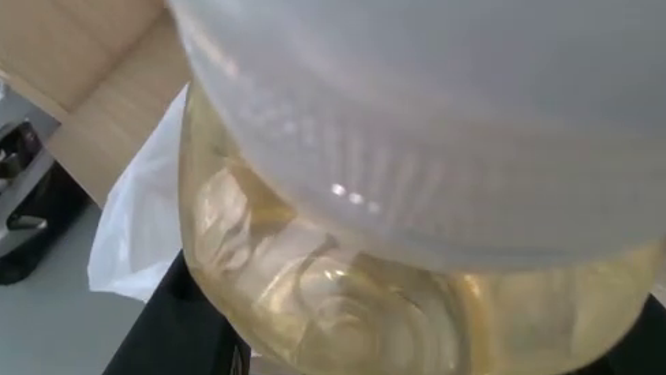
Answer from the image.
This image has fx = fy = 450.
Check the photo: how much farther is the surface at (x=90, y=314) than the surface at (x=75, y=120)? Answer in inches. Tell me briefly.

Just about 27.6 inches.

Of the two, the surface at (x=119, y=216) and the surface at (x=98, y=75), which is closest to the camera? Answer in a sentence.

The surface at (x=119, y=216) is the nearer one.

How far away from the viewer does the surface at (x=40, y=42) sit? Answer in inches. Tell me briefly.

Somewhere near 26.1 inches.

